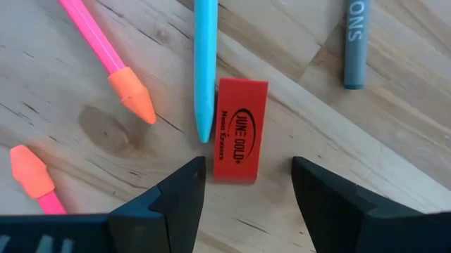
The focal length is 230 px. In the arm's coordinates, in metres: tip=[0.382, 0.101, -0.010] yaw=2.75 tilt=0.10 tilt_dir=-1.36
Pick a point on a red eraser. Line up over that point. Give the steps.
Red eraser: at (239, 130)
Spot straight below the gripper: (251, 165)
Offset right in the image ≈ -0.006 m
Offset up in the image ≈ 0.019 m
Image right, in the arm's axes = (cos(yaw), sin(yaw)) = (cos(2.75), sin(2.75)) = (-0.924, 0.382)
Image up, in the arm's axes = (-sin(yaw), cos(yaw)) = (-0.382, -0.924)
Move = offset right × image right + offset up × image up = -0.006 × (-0.924, 0.382) + 0.019 × (-0.382, -0.924) = (-0.002, -0.020) m
Goal = tip + move = (0.382, 0.101) + (-0.002, -0.020) = (0.380, 0.081) m
Length of the move = √((-0.002)² + (-0.020)²) = 0.02010 m
Lined up before the move (within 0.02 m)? 0.02010 ≥ 0.02, so no
